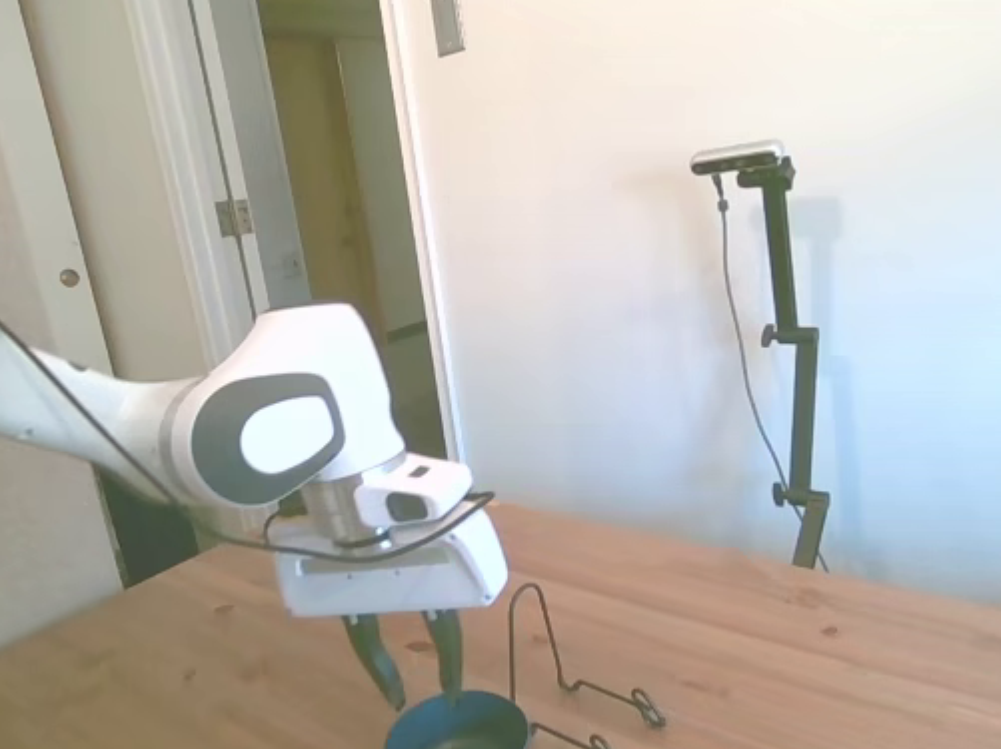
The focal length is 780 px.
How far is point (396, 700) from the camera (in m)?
0.67
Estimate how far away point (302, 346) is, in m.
0.56
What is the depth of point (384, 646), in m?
0.67
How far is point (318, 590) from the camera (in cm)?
65.1
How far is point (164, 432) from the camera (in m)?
0.53
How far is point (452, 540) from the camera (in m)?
0.58
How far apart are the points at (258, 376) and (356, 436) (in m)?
0.09
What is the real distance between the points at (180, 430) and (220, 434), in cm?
3.2
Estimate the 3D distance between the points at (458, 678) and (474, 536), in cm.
14.4
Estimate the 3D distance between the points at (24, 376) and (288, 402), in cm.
17.4
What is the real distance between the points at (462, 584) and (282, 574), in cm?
16.6
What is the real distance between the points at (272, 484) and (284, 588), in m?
0.18
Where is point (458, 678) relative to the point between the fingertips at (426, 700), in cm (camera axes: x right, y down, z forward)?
2.8, -2.5, -1.7
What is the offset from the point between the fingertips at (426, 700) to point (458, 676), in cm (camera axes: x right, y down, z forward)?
2.8, -2.7, -1.7
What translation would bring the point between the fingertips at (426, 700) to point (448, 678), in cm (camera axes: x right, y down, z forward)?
2.0, -2.9, -2.9
